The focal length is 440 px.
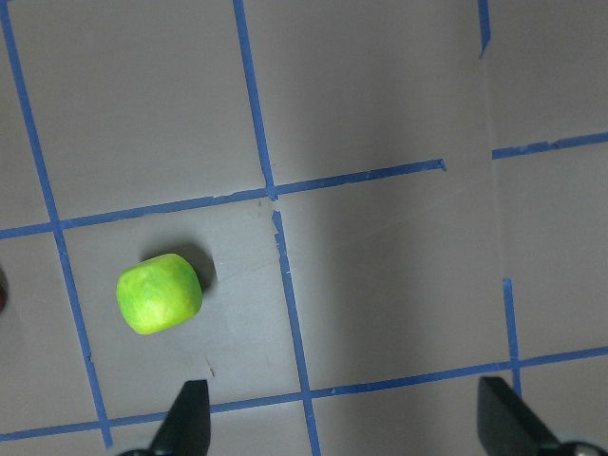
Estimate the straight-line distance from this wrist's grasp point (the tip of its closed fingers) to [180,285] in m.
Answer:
0.293

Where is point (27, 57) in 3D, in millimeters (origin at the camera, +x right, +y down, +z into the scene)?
(-286, -177, 449)

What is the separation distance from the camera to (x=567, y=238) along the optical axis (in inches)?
18.70

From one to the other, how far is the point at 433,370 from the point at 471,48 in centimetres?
34.9

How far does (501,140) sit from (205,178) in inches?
12.30

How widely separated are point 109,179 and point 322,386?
328mm

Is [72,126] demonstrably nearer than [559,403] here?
Yes

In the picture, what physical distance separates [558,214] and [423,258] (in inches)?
5.92

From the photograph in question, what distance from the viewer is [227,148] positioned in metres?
0.463

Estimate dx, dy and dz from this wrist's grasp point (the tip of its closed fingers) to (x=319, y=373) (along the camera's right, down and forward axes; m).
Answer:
(0.003, 0.107, 0.342)

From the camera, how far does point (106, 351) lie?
19.70 inches

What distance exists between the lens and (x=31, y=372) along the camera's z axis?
19.88 inches

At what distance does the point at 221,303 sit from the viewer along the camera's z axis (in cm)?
49.1

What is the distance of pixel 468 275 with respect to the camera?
482 millimetres

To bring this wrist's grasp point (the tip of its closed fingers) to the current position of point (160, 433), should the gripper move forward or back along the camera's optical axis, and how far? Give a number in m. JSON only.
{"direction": "back", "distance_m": 0.047}

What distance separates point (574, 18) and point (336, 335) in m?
0.410

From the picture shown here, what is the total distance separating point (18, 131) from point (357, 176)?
0.360 m

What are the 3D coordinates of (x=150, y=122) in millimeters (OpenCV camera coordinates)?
(-163, -112, 459)

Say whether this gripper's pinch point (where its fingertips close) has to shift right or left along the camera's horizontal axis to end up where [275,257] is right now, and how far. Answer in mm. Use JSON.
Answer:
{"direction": "left", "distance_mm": 47}

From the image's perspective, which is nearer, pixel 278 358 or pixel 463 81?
pixel 463 81

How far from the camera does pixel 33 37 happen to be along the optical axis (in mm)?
446

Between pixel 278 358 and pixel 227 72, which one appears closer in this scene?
pixel 227 72

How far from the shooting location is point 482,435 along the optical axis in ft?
0.467

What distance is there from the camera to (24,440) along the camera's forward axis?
0.519m

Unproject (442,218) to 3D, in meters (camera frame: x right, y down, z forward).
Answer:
(0.145, -0.013, 0.473)
